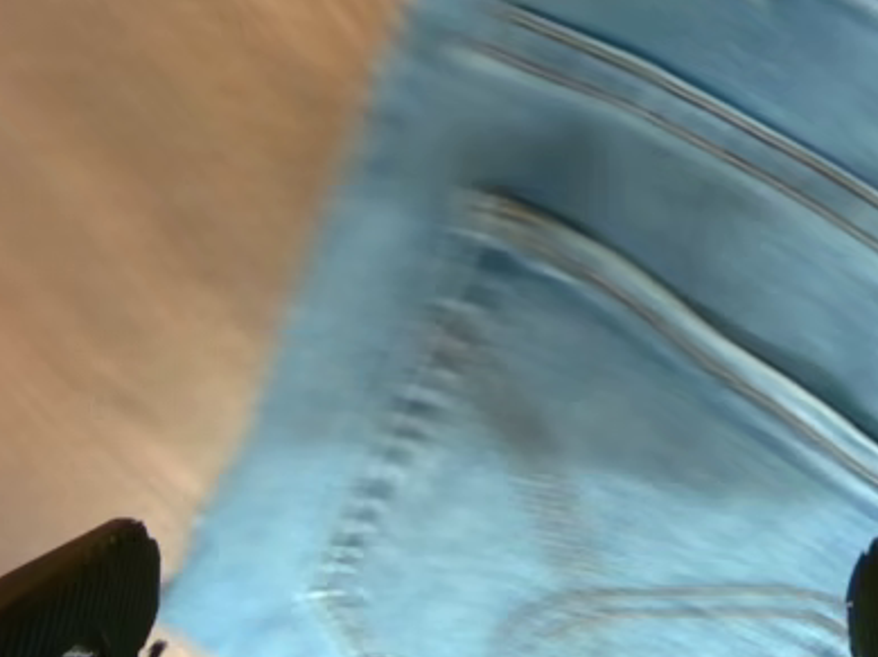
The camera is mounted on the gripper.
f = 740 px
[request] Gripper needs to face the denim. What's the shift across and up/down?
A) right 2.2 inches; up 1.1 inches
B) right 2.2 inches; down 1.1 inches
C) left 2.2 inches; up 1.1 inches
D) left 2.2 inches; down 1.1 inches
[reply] A
